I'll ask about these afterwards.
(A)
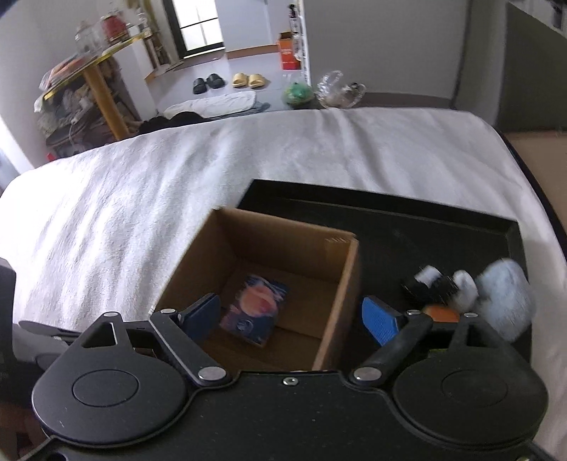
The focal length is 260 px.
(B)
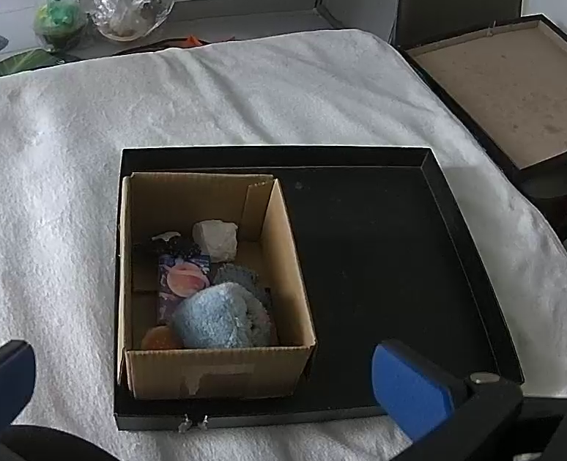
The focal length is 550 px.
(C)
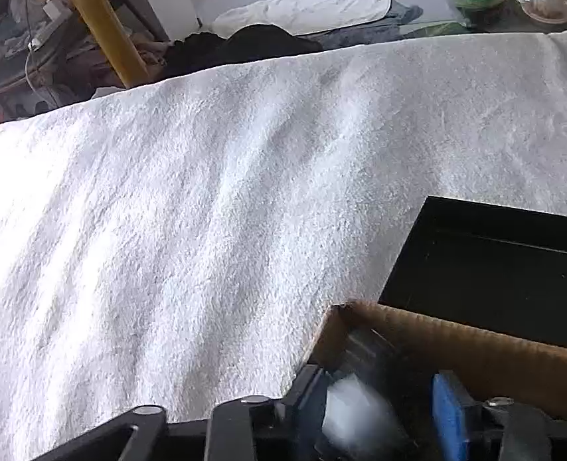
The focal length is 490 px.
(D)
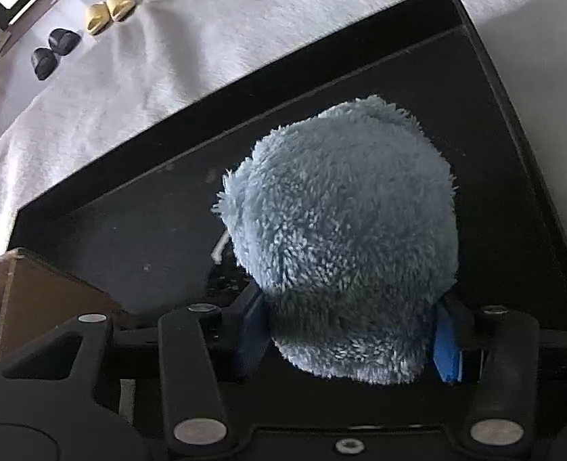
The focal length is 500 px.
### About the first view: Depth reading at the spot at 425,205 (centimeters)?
Close to 31.0 centimetres.

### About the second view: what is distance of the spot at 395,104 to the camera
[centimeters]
It's about 79.5 centimetres away.

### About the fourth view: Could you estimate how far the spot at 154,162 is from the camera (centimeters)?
I'd say 35.1 centimetres.

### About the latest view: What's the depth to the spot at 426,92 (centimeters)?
I'd say 25.0 centimetres.

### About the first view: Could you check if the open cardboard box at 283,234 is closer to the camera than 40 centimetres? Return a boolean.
True

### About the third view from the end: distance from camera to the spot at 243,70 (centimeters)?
It's roughly 79.8 centimetres from the lens.

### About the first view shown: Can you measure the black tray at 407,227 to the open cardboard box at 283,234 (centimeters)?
It's about 17.9 centimetres.

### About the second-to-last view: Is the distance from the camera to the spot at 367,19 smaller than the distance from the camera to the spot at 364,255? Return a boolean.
False

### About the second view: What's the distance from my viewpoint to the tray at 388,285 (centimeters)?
57.6 centimetres or so.

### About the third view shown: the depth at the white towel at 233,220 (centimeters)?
That's 41.5 centimetres.

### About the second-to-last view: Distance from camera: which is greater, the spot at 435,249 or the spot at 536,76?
It would be the spot at 536,76.

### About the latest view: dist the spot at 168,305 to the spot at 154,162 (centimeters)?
It comes to 11.3 centimetres.

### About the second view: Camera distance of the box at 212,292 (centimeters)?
Looks like 42.3 centimetres.

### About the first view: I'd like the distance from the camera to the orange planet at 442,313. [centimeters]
The orange planet at 442,313 sits about 22.6 centimetres away.

